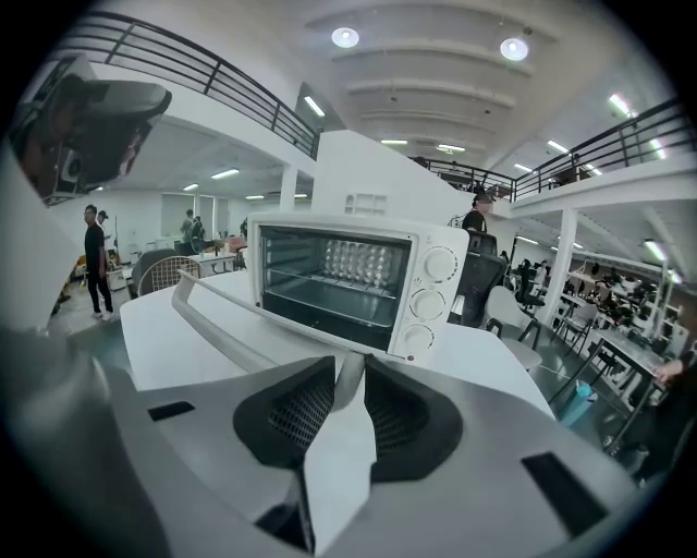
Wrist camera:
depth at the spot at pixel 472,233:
3 feet
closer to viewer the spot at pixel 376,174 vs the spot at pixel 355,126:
the spot at pixel 376,174
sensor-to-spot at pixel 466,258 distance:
4 feet
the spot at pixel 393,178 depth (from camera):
11 feet
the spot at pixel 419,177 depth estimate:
10 feet
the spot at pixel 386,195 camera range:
11 feet
